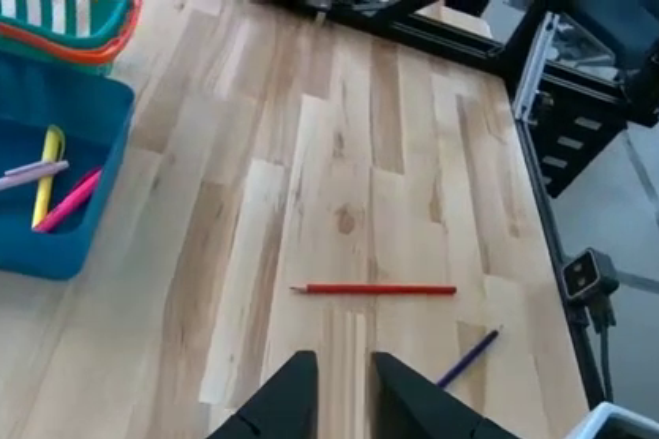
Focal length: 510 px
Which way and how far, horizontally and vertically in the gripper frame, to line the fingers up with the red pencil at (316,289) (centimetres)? Right by 0.1 centimetres, down by 10.7 centimetres.
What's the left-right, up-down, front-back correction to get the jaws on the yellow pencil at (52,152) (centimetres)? Left by 23.7 centimetres, up by 1.4 centimetres, forward by 37.5 centimetres.
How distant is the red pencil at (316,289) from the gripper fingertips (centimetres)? 36.3 centimetres.
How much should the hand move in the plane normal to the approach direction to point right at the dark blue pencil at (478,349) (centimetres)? Right by 15.5 centimetres, down by 16.6 centimetres.
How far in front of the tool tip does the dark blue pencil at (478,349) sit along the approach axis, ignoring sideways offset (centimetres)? 34.2 centimetres.
